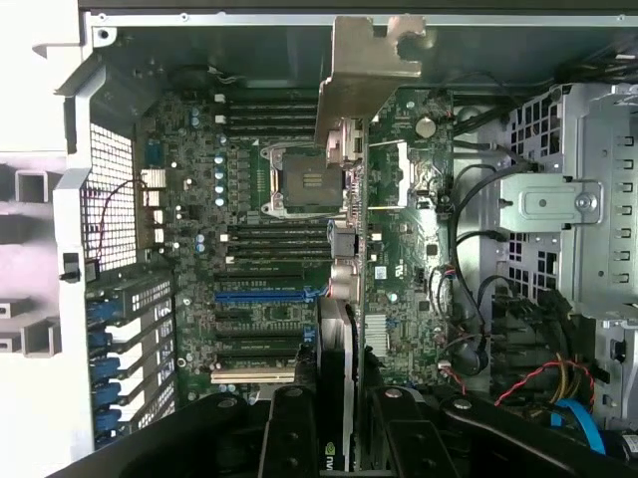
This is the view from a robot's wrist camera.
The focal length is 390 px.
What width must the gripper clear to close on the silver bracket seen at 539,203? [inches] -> approx. 1.9 inches
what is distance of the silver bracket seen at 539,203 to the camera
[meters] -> approx. 0.320 meters
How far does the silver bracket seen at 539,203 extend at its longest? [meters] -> approx. 0.084 meters
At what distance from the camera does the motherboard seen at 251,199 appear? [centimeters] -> approx. 39.4 centimeters
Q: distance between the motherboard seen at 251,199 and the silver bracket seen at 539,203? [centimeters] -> approx. 26.0 centimeters
